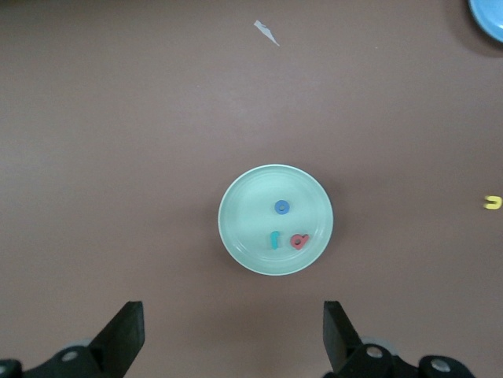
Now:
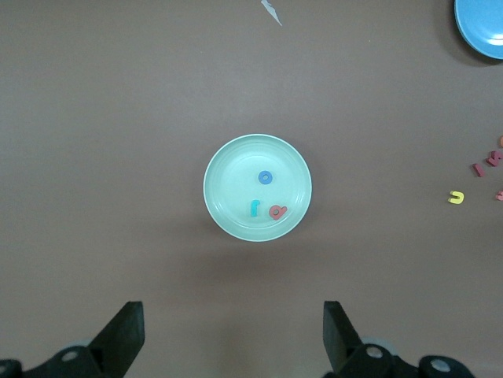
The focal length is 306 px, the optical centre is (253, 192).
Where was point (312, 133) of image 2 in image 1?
[326, 154]
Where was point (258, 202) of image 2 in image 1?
[278, 233]
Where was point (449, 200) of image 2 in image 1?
[485, 206]
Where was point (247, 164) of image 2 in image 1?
[261, 195]
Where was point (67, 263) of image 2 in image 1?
[92, 315]
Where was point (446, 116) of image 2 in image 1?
[471, 117]
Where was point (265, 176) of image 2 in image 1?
[281, 206]
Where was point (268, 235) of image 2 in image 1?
[292, 266]
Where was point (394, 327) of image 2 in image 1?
[438, 345]
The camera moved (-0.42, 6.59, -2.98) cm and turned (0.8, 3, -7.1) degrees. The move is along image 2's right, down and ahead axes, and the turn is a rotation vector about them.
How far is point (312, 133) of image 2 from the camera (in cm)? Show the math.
In image 1: (326, 154)
Lens distortion: small
With the camera's turn undone = (326, 154) rotated by (-0.8, -3, 7.1) degrees = (313, 167)
Disparity in y = 167 − 133 = 34 px
Pixels from centre = 167 − 192 = -25 px
Depth = (focal length × move down − pixels from centre × move ahead) / disparity = (306 × 6.59 − (-25) × (-2.98)) / 34 = (2016.54 − 74.5) / 34 = 1942.04 / 34 = 57.1 cm
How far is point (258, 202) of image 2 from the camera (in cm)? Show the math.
In image 1: (278, 233)
Lens distortion: small
With the camera's turn undone = (278, 233) rotated by (-0.8, -3, 7.1) degrees = (256, 239)
Disparity in y = 239 − 202 = 37 px
Pixels from centre = 239 − 192 = 47 px
Depth = (focal length × move down − pixels from centre × move ahead) / disparity = (306 × 6.59 − 47 × (-2.98)) / 37 = (2016.54 − (-140.06)) / 37 = 2156.6 / 37 = 58.3 cm
